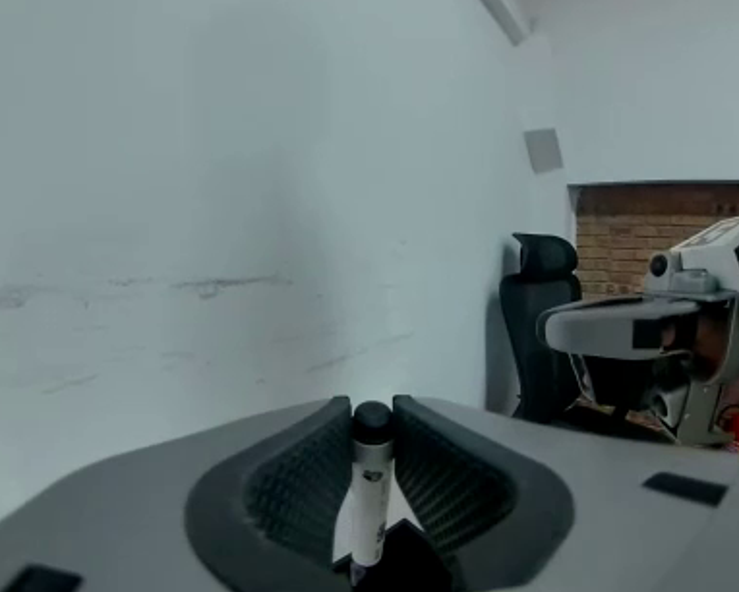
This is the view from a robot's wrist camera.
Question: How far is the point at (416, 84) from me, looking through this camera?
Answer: Approximately 21.8 inches.

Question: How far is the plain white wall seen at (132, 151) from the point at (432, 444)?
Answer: Approximately 14.9 inches.

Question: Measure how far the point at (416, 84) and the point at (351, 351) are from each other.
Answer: Approximately 23.5 inches.

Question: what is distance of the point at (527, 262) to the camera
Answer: Approximately 34.5 inches.

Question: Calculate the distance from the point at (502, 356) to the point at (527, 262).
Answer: Approximately 15.6 inches.

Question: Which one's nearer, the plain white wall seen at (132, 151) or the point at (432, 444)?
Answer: The point at (432, 444).

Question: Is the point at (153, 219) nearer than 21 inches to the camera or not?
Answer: Yes.

